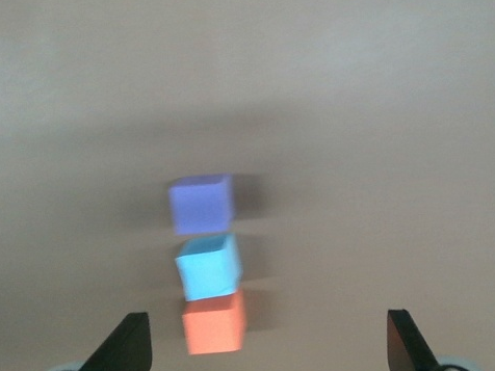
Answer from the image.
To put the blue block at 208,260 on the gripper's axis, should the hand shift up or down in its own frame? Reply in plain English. For pointing at the blue block at 208,260, the required vertical shift in the end effector's frame is down.
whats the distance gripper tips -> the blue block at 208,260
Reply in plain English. Right now, the blue block at 208,260 is 35.4 centimetres from the gripper tips.
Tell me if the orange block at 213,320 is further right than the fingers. Nope
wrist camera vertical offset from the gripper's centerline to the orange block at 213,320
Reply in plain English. In the eye-in-hand camera, the up/down gap between the gripper's aim and the orange block at 213,320 is 17.4 centimetres down.
